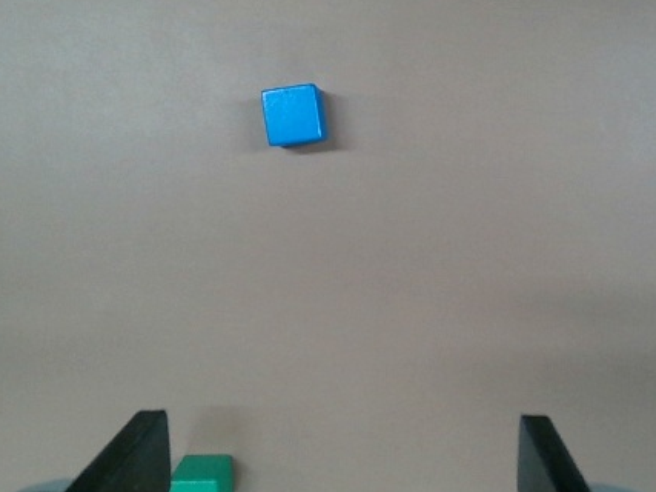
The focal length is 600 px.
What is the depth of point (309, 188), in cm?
58.5
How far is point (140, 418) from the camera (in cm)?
14.4
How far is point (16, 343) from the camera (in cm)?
59.9
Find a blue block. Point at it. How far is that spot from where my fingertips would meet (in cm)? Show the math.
Where the fingertips would meet: pixel (350, 429), depth ≈ 16.4 cm
Blue block: pixel (294, 116), depth ≈ 53.1 cm
Forward = object depth - fingertip depth = 53.1 - 16.4 = 36.7 cm
Right of the fingertips ≈ -7.4 cm
Down from the fingertips ≈ -14.6 cm
Total distance = sqrt(forward^2 + right^2 + down^2) = sqrt(36.7^2 + (-7.4)^2 + (-14.6)^2) = 40.2 cm
